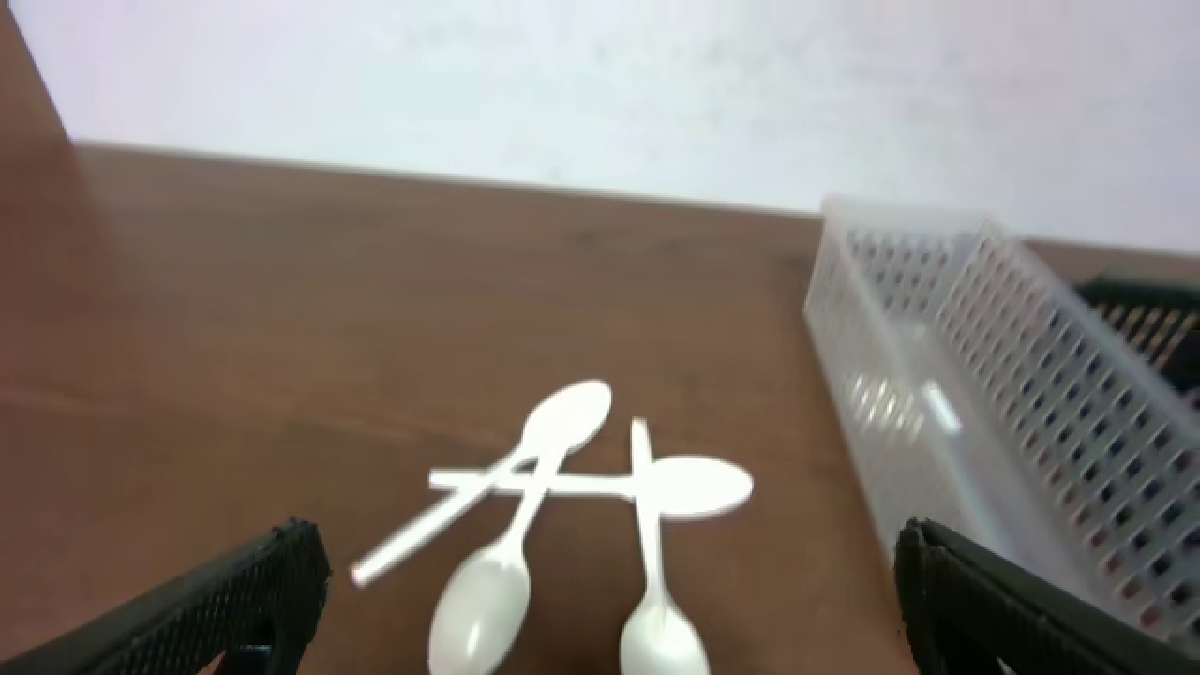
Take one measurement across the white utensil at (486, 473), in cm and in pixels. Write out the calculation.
Real size ≈ 15.4 cm
Edge pixels: (370, 551), (610, 391)
Size in the image = √((610 - 370)² + (551 - 391)²) = 288 px
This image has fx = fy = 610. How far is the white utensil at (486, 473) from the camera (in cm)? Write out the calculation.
Distance = focal length × real size / size in the image = 610 × 15.4 / 288 = 32.6 cm
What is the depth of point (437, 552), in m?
0.290
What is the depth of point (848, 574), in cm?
29.9
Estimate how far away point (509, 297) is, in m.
0.461
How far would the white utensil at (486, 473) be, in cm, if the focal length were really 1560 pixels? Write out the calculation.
Distance = focal length × real size / size in the image = 1560 × 15.4 / 288 = 83.4 cm
